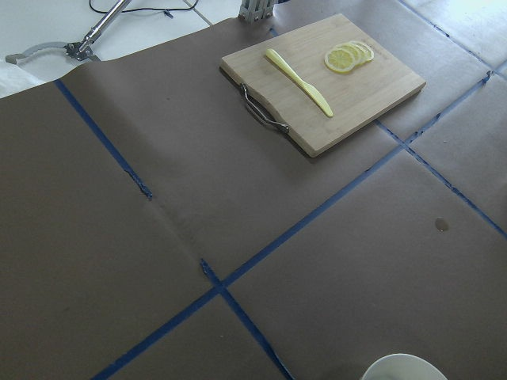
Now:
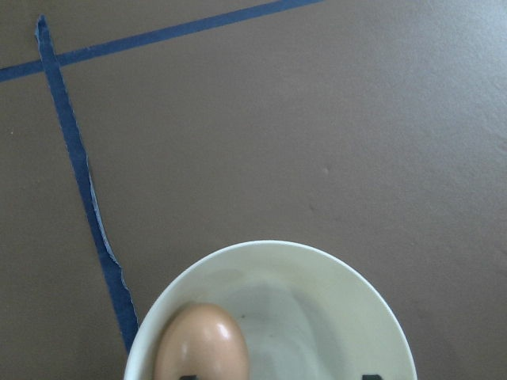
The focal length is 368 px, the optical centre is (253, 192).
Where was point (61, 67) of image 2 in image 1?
[227, 287]
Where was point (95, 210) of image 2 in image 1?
[282, 365]
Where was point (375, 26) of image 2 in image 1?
[362, 213]
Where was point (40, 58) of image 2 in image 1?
[213, 286]
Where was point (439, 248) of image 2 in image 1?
[435, 329]
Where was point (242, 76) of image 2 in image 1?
[314, 263]
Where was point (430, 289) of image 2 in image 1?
[439, 351]
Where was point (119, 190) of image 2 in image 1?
[287, 349]
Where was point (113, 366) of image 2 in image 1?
out of view
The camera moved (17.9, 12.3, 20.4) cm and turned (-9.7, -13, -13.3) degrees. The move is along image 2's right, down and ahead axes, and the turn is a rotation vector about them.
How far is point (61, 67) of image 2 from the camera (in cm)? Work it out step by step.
Match in image 1: (227, 287)
Lens distortion: small
Corrected for the turn = (227, 287) rotated by (9.7, 13, 13.3) degrees = (296, 225)
Disparity in x = 296 - 61 = 235 px
Pixels from centre = 296 - 253 = 43 px
Depth = (focal length · move right - pixels from centre · move ahead) / disparity = (368 · 17.9 - 43 · 20.4) / 235 = (6587.2 - 877.2) / 235 = 5710 / 235 = 24.3 cm
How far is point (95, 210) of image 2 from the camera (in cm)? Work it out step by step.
Match in image 1: (282, 365)
Lens distortion: small
Corrected for the turn = (282, 365) rotated by (9.7, 13, 13.3) degrees = (331, 310)
Disparity in x = 331 - 95 = 236 px
Pixels from centre = 331 - 253 = 78 px
Depth = (focal length · move right - pixels from centre · move ahead) / disparity = (368 · 17.9 - 78 · 20.4) / 236 = (6587.2 - 1591.2) / 236 = 4996 / 236 = 21.2 cm
